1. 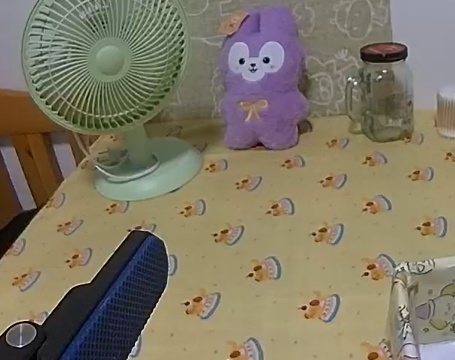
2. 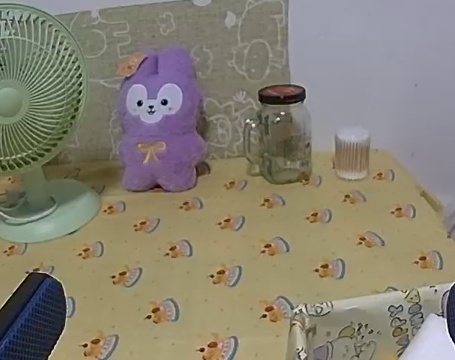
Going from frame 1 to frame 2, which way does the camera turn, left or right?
right
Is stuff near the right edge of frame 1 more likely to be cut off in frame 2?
no
